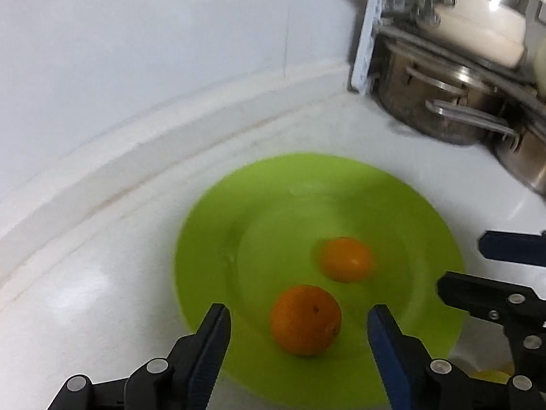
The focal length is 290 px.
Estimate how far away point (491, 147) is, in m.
0.38
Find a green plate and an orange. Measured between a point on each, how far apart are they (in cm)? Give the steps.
Green plate: pixel (247, 241), depth: about 22.5 cm
Orange: pixel (306, 317), depth: about 15.5 cm
Gap across the image: about 5.9 cm
Depth gap = 22.5 - 15.5 = 7.0 cm
Total distance = sqrt(gap across the image^2 + depth gap^2) = sqrt(5.9^2 + 7.0^2) = 9.2 cm
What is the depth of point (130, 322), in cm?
17.8
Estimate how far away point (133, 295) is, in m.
0.19
